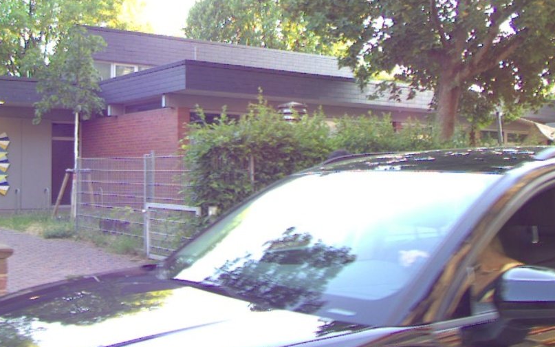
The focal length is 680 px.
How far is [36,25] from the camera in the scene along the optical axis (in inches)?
1331

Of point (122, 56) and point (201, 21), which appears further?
point (201, 21)

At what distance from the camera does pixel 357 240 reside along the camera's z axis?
3.64m

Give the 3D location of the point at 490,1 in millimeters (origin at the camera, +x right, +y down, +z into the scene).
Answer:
(3161, -2548, 11179)

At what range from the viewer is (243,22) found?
7357 centimetres

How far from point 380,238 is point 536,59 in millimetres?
14373

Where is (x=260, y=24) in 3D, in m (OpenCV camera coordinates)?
(-1.68, -13.02, 62.13)

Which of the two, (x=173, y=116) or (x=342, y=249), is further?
(x=173, y=116)

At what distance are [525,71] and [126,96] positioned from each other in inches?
395

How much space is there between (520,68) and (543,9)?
145 inches

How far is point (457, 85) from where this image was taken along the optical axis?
599 inches

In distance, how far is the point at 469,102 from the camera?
17.7m

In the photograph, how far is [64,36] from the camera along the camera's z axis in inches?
558

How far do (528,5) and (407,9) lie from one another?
3506 mm

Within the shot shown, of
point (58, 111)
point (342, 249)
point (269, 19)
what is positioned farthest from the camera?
point (269, 19)

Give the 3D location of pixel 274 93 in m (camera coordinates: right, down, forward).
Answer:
(-0.14, -2.12, 19.07)

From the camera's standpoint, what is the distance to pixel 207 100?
58.4ft

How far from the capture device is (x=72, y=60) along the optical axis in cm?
1416

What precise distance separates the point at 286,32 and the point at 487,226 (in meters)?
65.5

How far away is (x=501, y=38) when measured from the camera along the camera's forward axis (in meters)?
14.1

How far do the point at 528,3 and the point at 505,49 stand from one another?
5.01 m

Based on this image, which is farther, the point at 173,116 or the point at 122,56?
the point at 122,56

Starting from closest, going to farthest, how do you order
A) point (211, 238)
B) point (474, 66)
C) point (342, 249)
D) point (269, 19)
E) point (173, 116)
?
1. point (211, 238)
2. point (342, 249)
3. point (474, 66)
4. point (173, 116)
5. point (269, 19)
